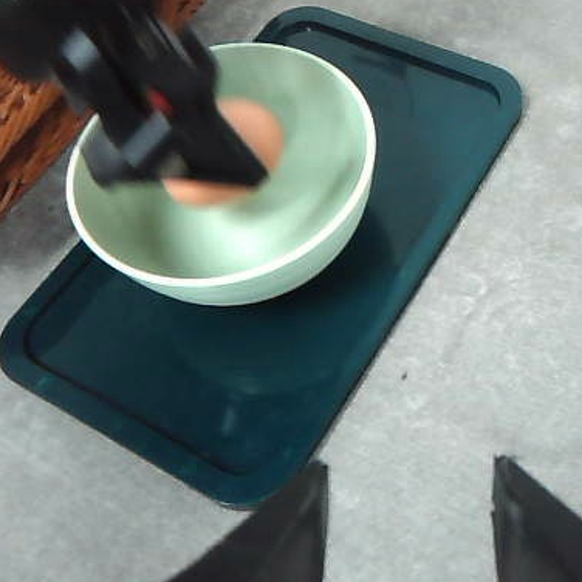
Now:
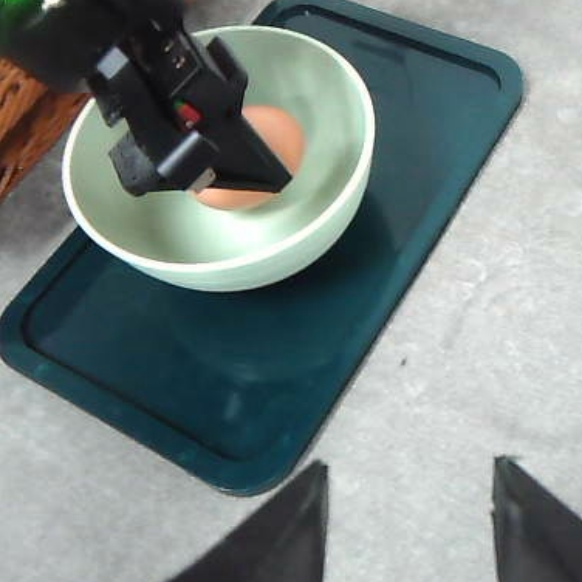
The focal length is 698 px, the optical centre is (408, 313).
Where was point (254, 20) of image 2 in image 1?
[256, 37]
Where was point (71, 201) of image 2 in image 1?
[74, 215]
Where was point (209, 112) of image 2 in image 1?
moved
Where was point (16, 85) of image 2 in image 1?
[20, 101]
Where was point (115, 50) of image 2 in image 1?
moved
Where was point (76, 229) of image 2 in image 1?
[79, 243]
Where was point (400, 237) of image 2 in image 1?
[400, 251]
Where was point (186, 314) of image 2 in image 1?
[188, 328]
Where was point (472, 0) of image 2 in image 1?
[472, 17]
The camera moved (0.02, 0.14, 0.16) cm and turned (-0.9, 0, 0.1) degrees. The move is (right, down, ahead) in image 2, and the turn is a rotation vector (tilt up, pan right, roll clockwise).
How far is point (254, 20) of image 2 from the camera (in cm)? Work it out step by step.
Match in image 1: (256, 37)
Lens distortion: small
Without the rotation = (256, 37) rotated by (0.9, 0, -0.1) degrees = (255, 25)
Disparity in y = 25 − 20 = 5 px, too small to triangulate
Depth by eye ≈ 41.2 cm
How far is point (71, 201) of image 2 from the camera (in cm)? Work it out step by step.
Match in image 1: (74, 215)
Lens distortion: small
Without the rotation = (74, 215) rotated by (0.9, 0, -0.1) degrees = (73, 204)
Disparity in y = 204 − 201 = 3 px, too small to triangulate
Depth by eye ≈ 28.7 cm
